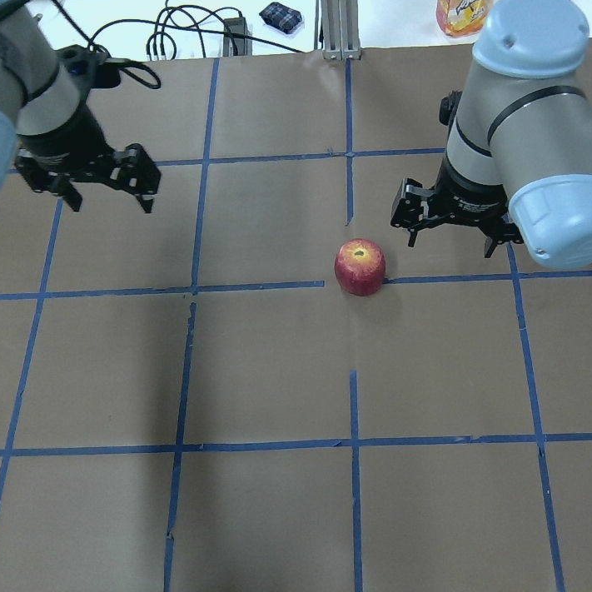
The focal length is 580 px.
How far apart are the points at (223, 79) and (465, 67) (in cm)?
43.9
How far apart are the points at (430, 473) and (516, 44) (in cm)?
54.9
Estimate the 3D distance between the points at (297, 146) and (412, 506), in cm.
60.2
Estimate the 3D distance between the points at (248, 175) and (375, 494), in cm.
55.1
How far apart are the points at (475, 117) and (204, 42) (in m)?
0.911
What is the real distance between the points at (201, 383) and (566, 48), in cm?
63.3
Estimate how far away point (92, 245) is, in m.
0.941
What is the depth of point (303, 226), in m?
0.934
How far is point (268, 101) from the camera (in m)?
1.040
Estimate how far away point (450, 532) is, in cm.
73.5
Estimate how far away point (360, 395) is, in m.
0.808
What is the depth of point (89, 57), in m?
0.603
